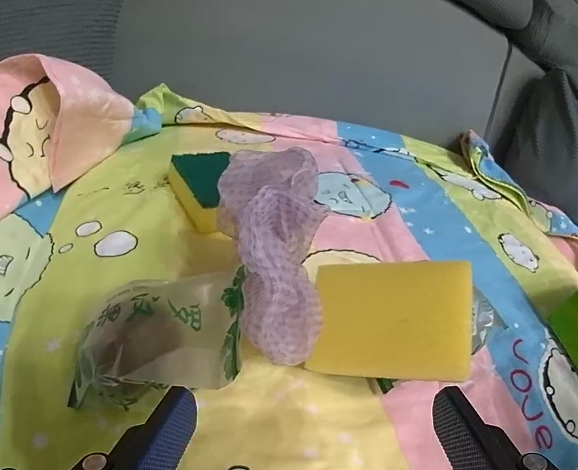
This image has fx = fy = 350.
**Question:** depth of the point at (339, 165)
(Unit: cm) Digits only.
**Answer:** 45.1

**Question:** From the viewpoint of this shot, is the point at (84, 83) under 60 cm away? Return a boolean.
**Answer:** true

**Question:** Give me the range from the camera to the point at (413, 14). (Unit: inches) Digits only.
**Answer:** 19.9

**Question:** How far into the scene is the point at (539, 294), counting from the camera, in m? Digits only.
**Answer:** 0.330

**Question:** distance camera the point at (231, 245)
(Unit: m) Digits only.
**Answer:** 0.280

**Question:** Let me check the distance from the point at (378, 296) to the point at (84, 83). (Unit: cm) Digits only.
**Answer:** 32.6

